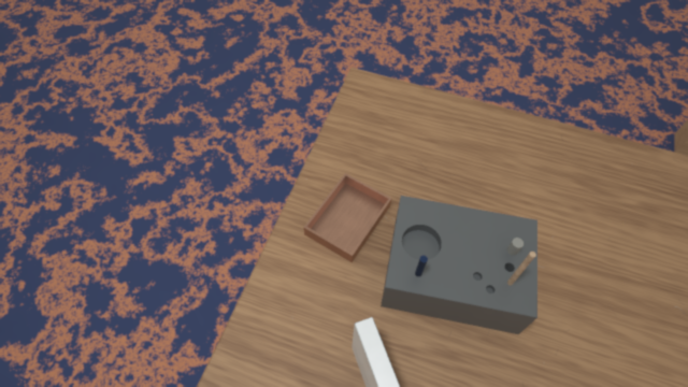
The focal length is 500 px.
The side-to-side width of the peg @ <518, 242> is 11 millimetres.
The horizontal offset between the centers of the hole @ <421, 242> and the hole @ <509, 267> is 92 millimetres.
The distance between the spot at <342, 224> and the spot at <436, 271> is 138 millimetres.
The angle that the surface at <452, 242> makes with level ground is 0°.
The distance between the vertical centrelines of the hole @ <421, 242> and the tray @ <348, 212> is 95 millimetres.
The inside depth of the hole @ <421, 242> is 13 millimetres.
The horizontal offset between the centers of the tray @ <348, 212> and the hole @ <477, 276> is 160 millimetres.
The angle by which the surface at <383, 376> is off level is 0°.
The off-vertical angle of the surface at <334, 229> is 90°.
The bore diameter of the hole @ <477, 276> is 9 millimetres.
